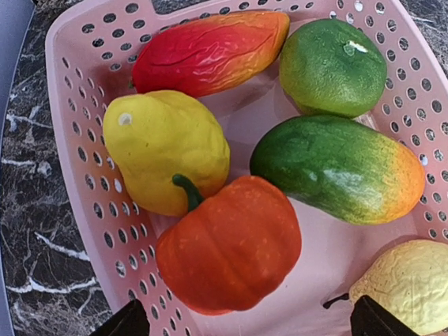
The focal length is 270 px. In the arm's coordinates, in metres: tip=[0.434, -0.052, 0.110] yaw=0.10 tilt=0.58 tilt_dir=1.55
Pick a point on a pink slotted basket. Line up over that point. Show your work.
Pink slotted basket: pixel (96, 40)
Where the gripper would land: (247, 303)
Offset right in the image ≈ -0.094 m
Offset up in the image ≈ 0.145 m
Image right, in the arm's axes = (cos(yaw), sin(yaw)) = (cos(0.10), sin(0.10)) = (0.995, 0.100)
Image up, in the arm's axes = (-sin(yaw), cos(yaw)) = (-0.100, 0.995)
Move = offset right * image right + offset up * image up = -0.094 * (0.995, 0.100) + 0.145 * (-0.100, 0.995) = (-0.108, 0.135) m
New position = tip + move = (0.434, -0.052) + (-0.108, 0.135) = (0.326, 0.083) m
Length of the move = sqrt((-0.108)^2 + 0.135^2) = 0.173 m
Lined up before moving (within 0.02 m)? 0.173 >= 0.02, so no
